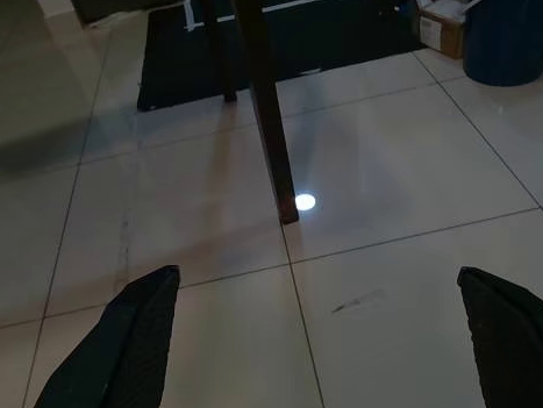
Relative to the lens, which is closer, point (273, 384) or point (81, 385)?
point (81, 385)

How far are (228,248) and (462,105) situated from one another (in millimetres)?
739

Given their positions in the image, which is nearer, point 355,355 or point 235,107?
point 355,355

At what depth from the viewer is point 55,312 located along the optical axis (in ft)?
3.375

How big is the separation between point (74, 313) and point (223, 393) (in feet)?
1.312

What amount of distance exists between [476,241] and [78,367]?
3.278ft

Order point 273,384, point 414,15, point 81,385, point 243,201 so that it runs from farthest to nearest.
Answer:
point 414,15 → point 243,201 → point 273,384 → point 81,385

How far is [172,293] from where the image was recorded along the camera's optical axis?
0.342ft

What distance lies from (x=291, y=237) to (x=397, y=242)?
228 millimetres

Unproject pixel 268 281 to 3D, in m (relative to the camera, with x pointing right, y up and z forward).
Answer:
(-0.008, -0.165, 0.986)

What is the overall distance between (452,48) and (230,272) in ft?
3.161

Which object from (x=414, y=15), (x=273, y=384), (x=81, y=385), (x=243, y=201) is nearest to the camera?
(x=81, y=385)

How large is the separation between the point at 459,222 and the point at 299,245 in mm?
343

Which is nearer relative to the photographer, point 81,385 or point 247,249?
point 81,385

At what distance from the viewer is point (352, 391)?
80.0 cm

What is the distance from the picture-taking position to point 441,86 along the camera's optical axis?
4.462ft

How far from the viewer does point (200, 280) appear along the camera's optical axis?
3.345ft

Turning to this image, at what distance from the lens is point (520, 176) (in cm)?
106.7

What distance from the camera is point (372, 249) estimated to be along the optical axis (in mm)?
995

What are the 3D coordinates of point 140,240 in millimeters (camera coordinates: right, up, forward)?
(-317, -89, 1137)

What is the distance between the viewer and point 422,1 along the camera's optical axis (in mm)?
1588

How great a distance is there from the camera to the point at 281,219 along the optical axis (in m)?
1.084

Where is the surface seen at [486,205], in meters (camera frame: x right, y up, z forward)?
(0.462, -0.004, 1.025)
